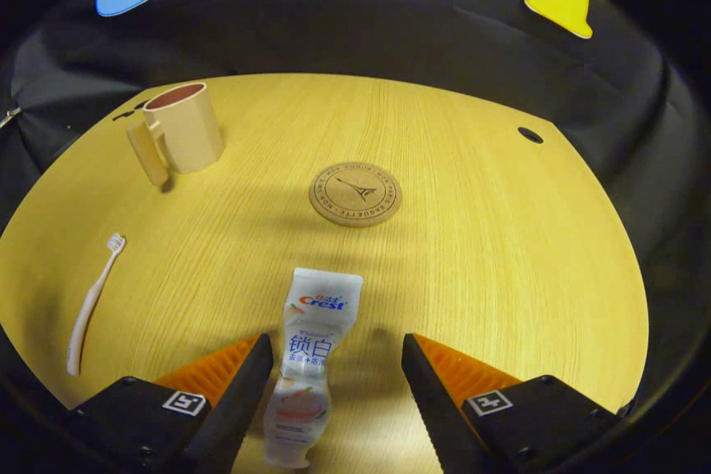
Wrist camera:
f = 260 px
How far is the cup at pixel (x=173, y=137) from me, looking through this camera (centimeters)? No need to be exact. 22 cm
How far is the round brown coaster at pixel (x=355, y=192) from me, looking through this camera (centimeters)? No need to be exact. 26 cm
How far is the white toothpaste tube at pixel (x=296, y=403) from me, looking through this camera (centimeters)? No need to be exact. 11 cm
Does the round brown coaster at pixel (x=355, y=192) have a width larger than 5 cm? yes
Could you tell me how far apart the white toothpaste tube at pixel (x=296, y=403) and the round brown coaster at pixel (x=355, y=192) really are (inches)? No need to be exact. 8 in
